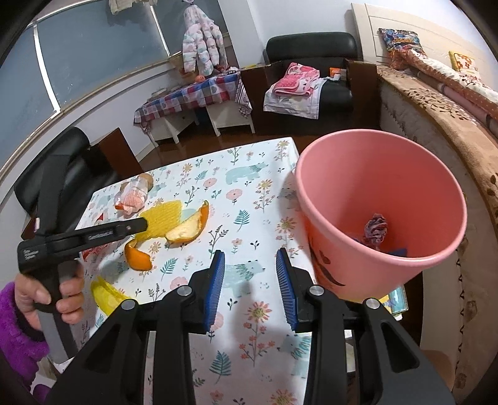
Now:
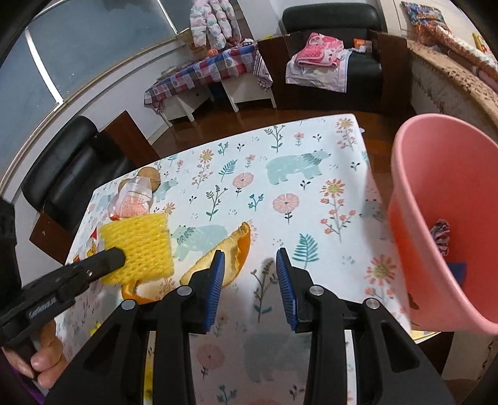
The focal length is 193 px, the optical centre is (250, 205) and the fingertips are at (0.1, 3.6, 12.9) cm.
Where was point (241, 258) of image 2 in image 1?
[202, 221]
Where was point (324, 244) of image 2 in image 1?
[253, 214]
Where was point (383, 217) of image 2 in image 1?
[292, 197]
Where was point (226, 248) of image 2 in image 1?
[195, 218]
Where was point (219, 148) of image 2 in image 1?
[196, 162]
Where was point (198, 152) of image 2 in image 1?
[182, 165]
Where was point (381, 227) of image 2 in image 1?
[289, 202]
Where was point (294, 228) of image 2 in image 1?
[237, 207]
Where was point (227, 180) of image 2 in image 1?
[200, 182]
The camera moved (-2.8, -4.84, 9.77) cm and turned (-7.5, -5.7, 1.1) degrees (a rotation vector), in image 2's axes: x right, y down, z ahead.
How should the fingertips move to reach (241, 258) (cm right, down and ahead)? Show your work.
Same point in image 1: (202, 221)
Lens distortion: small
With the camera's turn undone = (202, 221) rotated by (7.5, 5.7, -1.1) degrees = (222, 196)
Disparity in y = 196 - 258 = -62 px
Pixels from centre = 196 - 205 = -9 px
Depth = (focal length × move down - pixels from centre × move ahead) / disparity = (193 × (-4.84) - (-9) × 9.77) / (-62) = (-934.12 - (-87.93)) / (-62) = -846.19 / (-62) = 13.6 cm
Right of the camera = (x - centre x) × depth / focal length = (241 - 250) × 13.6 / 193 = -0.6 cm
Down from the camera = (y - centre y) × depth / focal length = (258 - 205) × 13.6 / 193 = 3.7 cm
Offset = (right, down, depth) - fingertips = (-0.6, 3.7, 13.6) - (0.1, 3.6, 12.9) = (-0.7, 0.1, 0.7) cm
Between the fingers? maybe
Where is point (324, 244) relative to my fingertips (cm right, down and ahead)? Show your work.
Same point in image 1: (253, 214)
Lens distortion: small
With the camera's turn undone = (253, 214) rotated by (7.5, 5.7, -1.1) degrees = (272, 188)
Disparity in y = 188 - 244 = -56 px
Pixels from centre = 188 - 205 = -17 px
Depth = (focal length × move down - pixels from centre × move ahead) / disparity = (193 × (-4.84) - (-17) × 9.77) / (-56) = (-934.12 - (-166.09)) / (-56) = -768.03 / (-56) = 13.7 cm
Right of the camera ≈ 5.7 cm
Down from the camera ≈ 3.0 cm
Offset = (right, down, depth) - fingertips = (5.7, 3.0, 13.7) - (0.1, 3.6, 12.9) = (5.6, -0.6, 0.8) cm
Between the fingers? no
